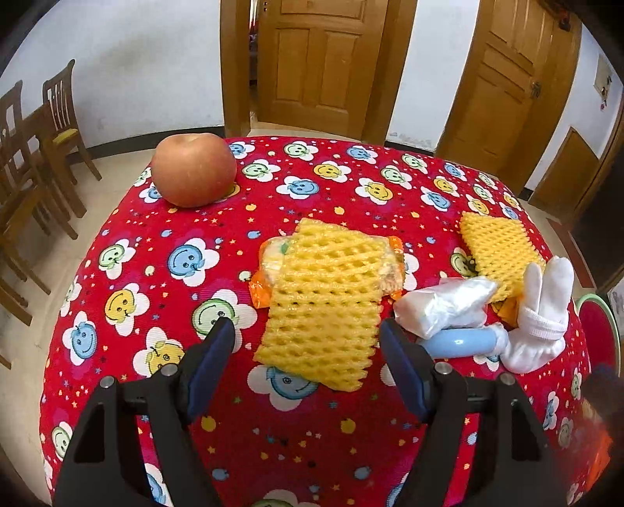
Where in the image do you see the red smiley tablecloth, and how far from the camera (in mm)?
[163, 234], 167 mm

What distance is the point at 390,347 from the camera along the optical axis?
3.78 inches

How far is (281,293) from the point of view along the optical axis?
11.6cm

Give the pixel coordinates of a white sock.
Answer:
(539, 316)

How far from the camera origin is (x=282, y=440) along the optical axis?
0.095 metres

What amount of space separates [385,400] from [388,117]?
1437mm

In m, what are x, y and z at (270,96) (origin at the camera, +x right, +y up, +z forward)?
(-0.272, 1.126, 1.383)

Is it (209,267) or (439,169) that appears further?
(439,169)

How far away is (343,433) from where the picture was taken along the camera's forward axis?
0.100 metres

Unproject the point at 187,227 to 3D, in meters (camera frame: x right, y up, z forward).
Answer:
(-0.097, 0.024, 0.173)

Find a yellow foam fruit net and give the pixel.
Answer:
(323, 300)

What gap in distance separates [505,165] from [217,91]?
7.410ft

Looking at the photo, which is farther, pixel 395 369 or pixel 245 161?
pixel 245 161

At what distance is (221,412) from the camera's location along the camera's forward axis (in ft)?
0.328

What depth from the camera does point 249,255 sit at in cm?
16.2

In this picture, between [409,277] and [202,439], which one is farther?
[409,277]

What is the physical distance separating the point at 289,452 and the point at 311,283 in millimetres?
90

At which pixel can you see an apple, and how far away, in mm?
(194, 169), 161 mm

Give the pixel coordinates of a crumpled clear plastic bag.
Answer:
[444, 302]

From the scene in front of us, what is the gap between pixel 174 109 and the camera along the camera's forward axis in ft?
3.617

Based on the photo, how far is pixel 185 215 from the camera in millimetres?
182

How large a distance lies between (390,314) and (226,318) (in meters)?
0.098

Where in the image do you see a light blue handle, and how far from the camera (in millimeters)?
[456, 343], 114 millimeters
